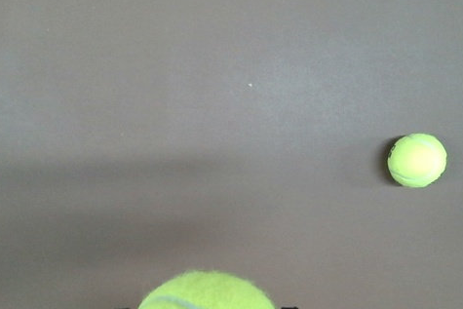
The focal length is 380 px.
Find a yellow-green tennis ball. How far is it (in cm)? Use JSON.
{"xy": [417, 157], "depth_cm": 44.8}
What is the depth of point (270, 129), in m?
0.500
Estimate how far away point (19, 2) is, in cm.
48.0
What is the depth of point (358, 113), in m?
0.494
